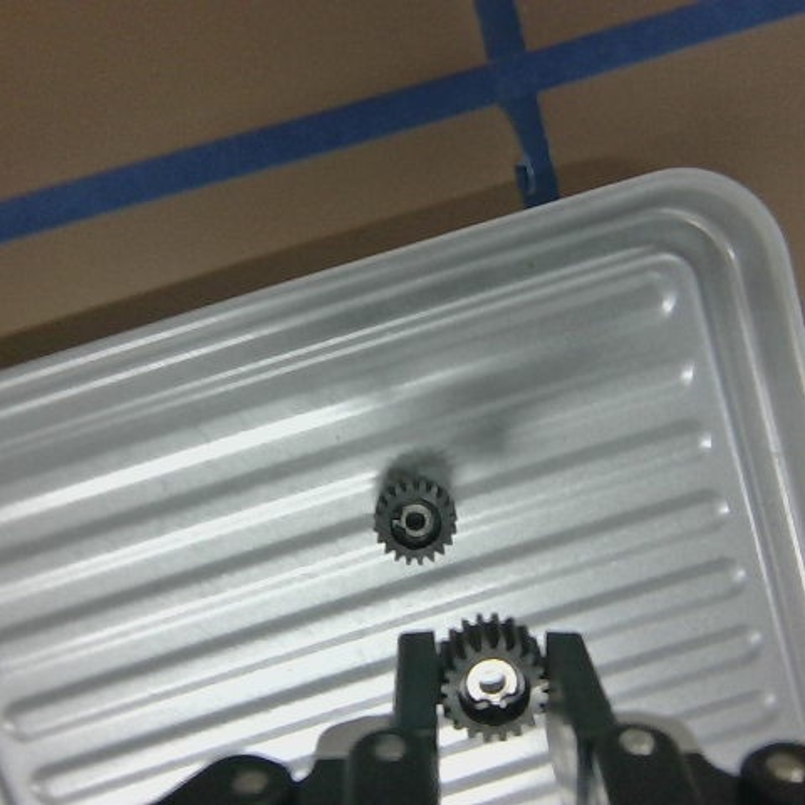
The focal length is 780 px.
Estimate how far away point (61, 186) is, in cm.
19.5
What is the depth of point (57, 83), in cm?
19.2
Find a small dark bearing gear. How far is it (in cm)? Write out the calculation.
Pixel: (490, 658)
Endpoints: (489, 618), (497, 739)
Span in the image = sqrt((497 - 489)^2 + (739 - 618)^2) = 121 px
Real span: about 2.3 cm
Depth = focal length * real span / span in the image = 780 * 2.3 / 121 = 14.8 cm
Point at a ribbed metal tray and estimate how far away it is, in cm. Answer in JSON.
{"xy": [148, 587], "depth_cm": 20.6}
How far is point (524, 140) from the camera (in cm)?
19.8
